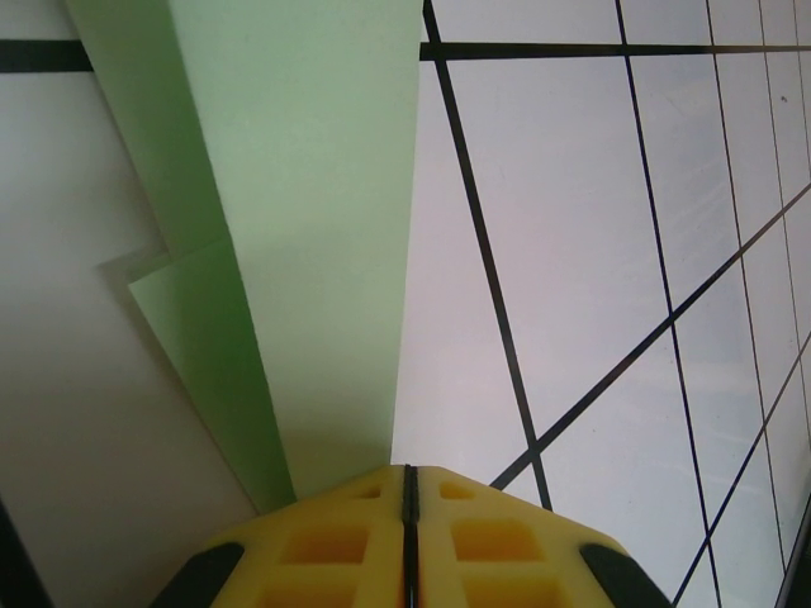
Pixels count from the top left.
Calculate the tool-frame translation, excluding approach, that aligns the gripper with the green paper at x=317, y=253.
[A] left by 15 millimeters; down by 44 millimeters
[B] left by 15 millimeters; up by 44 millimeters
B

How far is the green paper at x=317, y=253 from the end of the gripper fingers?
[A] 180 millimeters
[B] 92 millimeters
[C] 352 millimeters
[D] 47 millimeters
D

